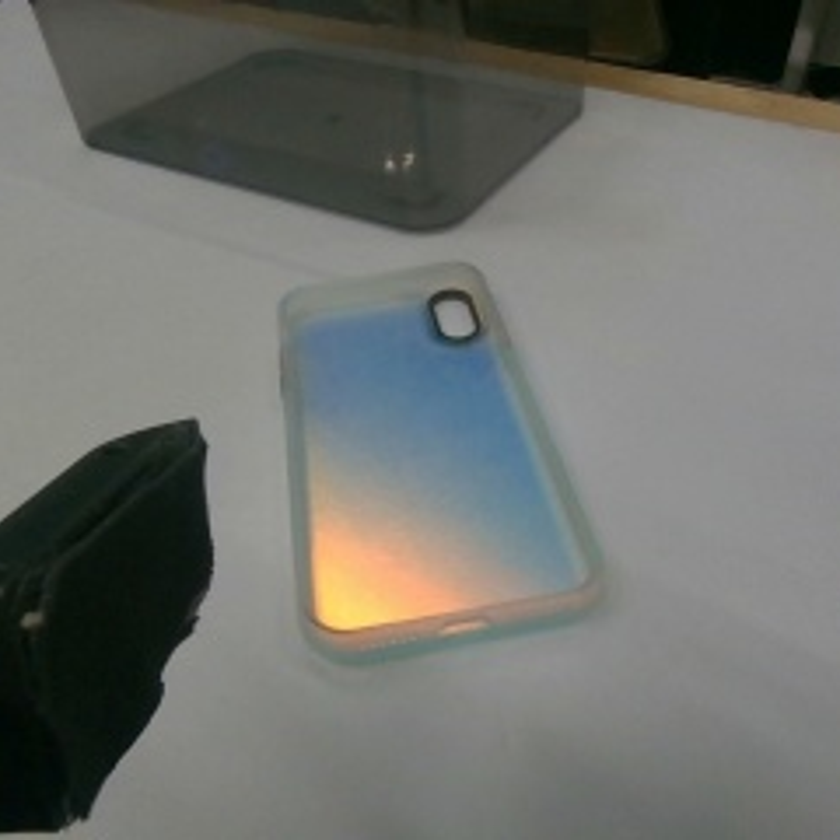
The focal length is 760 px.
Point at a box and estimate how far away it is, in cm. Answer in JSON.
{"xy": [369, 110], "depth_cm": 28.8}
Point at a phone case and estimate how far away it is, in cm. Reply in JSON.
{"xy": [446, 547], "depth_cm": 20.0}
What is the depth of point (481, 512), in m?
0.208
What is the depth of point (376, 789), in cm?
15.6
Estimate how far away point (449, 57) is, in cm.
27.2
